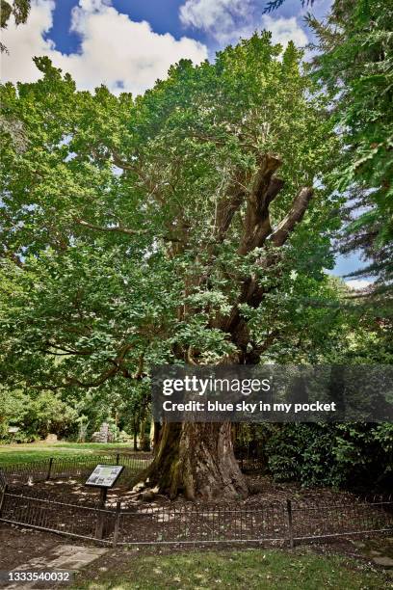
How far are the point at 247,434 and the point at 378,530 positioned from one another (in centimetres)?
775

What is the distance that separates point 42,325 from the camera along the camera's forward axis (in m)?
7.39

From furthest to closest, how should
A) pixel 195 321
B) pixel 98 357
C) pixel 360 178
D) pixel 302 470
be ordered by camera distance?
pixel 302 470
pixel 195 321
pixel 98 357
pixel 360 178

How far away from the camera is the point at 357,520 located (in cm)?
816

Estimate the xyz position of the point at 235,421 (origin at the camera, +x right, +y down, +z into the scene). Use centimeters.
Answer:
(133, 433, 1296)

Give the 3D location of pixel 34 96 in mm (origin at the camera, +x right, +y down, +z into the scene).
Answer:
(-4778, -5827, 11164)

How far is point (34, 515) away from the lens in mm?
7777

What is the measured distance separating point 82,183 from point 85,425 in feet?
86.9

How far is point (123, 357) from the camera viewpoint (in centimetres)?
805

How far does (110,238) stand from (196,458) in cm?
657

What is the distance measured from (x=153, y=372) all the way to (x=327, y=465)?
6.81 meters

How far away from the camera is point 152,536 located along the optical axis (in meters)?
7.36

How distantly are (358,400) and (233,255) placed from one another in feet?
15.6

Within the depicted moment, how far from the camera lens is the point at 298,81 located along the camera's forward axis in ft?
36.2

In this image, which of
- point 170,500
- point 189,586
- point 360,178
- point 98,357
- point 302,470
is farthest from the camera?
point 302,470

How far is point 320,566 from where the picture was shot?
5961mm

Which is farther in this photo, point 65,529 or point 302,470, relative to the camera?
point 302,470

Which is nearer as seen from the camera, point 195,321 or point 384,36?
point 384,36

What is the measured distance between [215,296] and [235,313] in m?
2.50

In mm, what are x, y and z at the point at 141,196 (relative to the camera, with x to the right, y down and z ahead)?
(-1680, -2994, 11500)

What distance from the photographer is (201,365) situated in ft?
32.7

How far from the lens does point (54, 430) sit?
31562 millimetres

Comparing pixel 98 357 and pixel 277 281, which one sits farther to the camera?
pixel 277 281
